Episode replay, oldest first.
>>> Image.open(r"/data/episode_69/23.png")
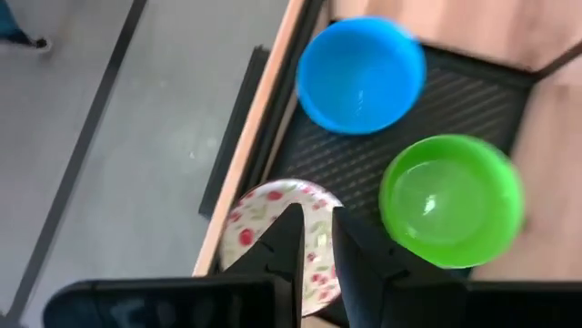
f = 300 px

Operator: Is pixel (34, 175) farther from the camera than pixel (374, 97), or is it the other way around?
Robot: pixel (34, 175)
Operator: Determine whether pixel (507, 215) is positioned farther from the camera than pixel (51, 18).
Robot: no
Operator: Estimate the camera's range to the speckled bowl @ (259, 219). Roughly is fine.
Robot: about 298 mm
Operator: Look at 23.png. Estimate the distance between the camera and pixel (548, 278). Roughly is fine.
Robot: about 284 mm
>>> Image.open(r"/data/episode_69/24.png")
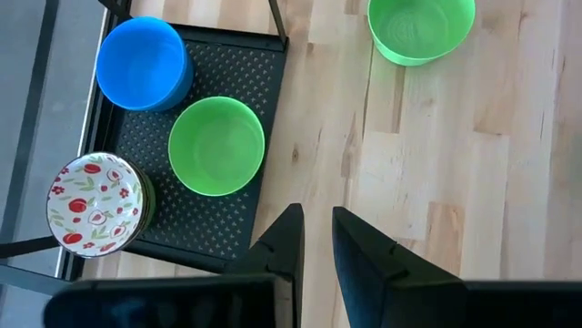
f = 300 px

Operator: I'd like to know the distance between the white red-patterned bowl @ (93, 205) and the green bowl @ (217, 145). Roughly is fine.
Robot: about 175 mm
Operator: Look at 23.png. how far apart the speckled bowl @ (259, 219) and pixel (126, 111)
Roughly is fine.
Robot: about 1331 mm
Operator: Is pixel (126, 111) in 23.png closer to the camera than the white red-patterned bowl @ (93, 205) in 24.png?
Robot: no
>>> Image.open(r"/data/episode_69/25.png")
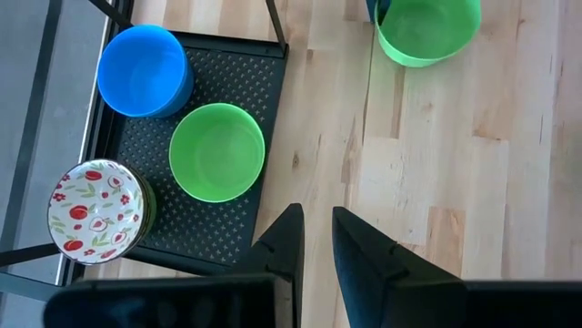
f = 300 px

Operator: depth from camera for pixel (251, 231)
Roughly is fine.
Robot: about 382 mm
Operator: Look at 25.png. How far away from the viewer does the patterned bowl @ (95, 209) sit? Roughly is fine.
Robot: about 378 mm
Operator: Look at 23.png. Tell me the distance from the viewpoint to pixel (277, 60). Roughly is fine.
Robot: about 348 mm
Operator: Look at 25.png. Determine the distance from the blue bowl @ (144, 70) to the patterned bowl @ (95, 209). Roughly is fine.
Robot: about 198 mm
